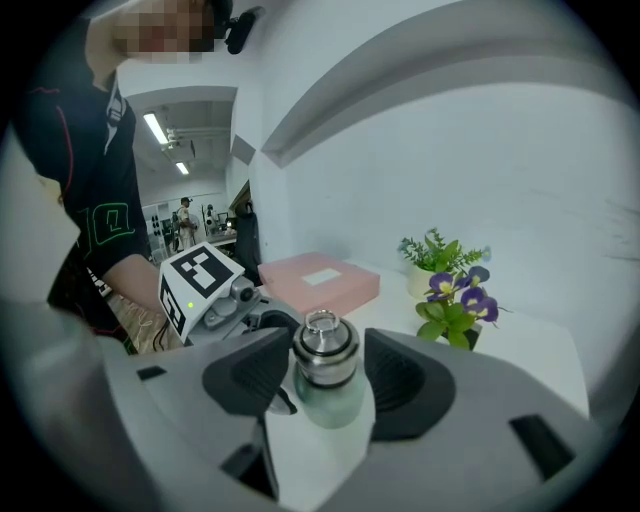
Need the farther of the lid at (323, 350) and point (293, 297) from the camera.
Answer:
point (293, 297)
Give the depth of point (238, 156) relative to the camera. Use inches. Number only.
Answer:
44.7
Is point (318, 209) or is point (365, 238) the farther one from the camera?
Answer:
point (318, 209)
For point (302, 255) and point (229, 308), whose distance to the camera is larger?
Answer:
point (302, 255)
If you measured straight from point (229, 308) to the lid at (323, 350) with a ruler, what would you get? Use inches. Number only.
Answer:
4.4
